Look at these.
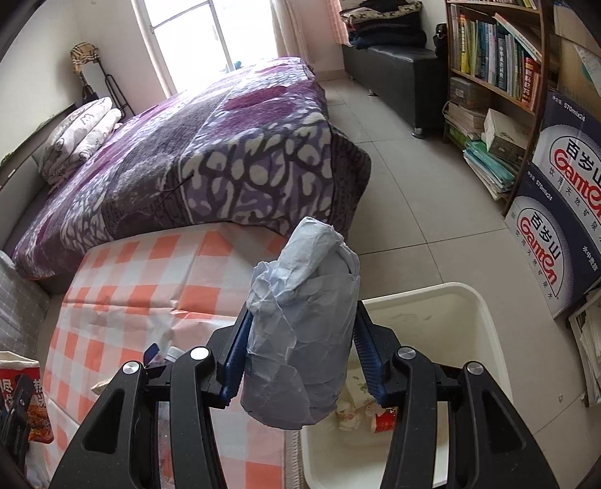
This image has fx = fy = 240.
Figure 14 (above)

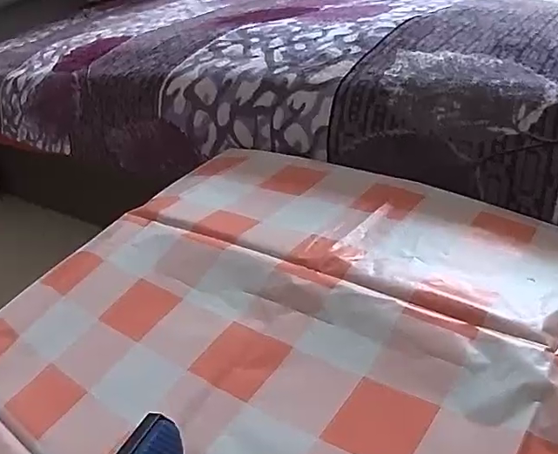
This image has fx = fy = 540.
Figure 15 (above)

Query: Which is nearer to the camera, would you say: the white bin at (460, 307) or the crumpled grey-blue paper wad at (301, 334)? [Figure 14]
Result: crumpled grey-blue paper wad
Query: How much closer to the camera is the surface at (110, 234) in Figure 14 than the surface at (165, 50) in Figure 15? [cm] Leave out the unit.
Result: 38
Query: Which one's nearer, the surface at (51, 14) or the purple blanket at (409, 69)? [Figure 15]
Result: purple blanket at (409, 69)
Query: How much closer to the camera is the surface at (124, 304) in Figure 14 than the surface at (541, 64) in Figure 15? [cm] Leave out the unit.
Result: 24
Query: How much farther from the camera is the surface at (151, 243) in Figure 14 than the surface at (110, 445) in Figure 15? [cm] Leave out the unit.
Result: 7
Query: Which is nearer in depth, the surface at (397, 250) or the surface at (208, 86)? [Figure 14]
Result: surface at (397, 250)
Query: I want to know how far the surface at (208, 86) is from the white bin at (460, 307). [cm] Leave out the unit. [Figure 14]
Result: 143
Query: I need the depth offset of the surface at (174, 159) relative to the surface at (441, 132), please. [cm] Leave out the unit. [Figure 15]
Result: 25
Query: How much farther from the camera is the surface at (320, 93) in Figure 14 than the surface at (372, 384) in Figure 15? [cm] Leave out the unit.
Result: 29
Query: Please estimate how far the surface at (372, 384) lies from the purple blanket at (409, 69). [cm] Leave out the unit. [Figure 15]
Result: 38
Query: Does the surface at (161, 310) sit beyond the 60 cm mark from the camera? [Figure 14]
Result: No.
